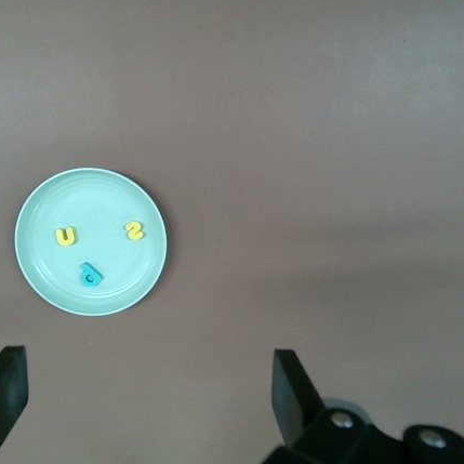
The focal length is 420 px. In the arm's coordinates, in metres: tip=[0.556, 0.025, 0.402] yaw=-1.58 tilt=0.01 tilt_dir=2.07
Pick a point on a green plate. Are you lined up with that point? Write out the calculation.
Green plate: pixel (38, 268)
Where the gripper would land: (173, 214)
Error right in the picture: about -0.184 m
Error up in the picture: about -0.073 m
Picture right, in the arm's axes = (cos(yaw), sin(yaw)) = (cos(-1.58), sin(-1.58)) = (-0.009, -1.000)
Picture up, in the arm's axes = (-sin(yaw), cos(yaw)) = (1.000, -0.009)
Move = error right * picture right + error up * picture up = -0.184 * (-0.009, -1.000) + (-0.073) * (1.000, -0.009) = (-0.071, 0.185) m
Goal = tip + move = (0.556, 0.025) + (-0.071, 0.185) = (0.485, 0.210) m
Distance to move = sqrt((-0.071)^2 + 0.185^2) = 0.198 m
Lined up (within 0.02 m)? 0.198 >= 0.02, so no
